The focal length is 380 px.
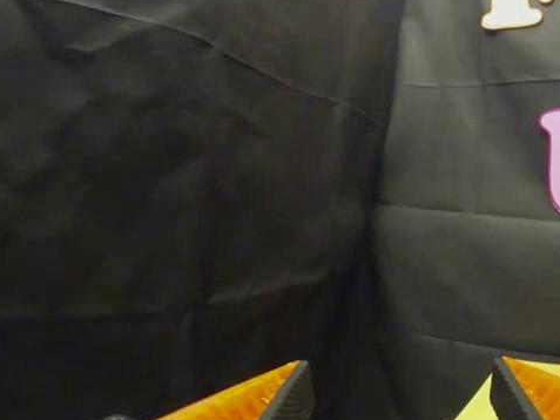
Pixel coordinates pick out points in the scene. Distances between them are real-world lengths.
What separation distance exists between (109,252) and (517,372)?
395 millimetres

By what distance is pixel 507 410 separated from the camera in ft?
0.328

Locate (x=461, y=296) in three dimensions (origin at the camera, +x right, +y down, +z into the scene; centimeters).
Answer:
(40.8, 23.8, 76.9)

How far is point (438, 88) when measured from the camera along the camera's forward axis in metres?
0.884

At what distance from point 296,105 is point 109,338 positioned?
50.8 cm

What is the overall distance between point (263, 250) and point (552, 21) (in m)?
0.908

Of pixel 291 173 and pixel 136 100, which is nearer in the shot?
pixel 136 100

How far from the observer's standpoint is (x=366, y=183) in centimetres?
85.4

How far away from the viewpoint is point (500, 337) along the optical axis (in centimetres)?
69.1

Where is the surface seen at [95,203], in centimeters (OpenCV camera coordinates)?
(-20.5, -0.4, 37.2)

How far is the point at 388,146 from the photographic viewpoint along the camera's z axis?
0.962 meters

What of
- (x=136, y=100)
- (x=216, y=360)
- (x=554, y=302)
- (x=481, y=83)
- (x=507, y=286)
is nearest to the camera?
(x=136, y=100)

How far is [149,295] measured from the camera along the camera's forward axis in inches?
16.92

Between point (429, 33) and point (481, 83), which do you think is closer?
point (481, 83)

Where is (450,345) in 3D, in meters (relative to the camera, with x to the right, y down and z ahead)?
(0.386, 0.387, 0.783)

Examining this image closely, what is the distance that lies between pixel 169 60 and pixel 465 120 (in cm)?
72.4

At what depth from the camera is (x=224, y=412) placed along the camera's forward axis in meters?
0.109

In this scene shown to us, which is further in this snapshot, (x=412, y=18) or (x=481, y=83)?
(x=412, y=18)

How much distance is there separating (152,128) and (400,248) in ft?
2.298

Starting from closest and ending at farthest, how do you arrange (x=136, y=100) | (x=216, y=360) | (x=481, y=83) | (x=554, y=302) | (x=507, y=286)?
(x=136, y=100) → (x=216, y=360) → (x=554, y=302) → (x=507, y=286) → (x=481, y=83)

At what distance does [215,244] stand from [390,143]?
0.650 m

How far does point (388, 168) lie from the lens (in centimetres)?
96.0

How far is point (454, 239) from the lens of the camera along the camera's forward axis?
795mm
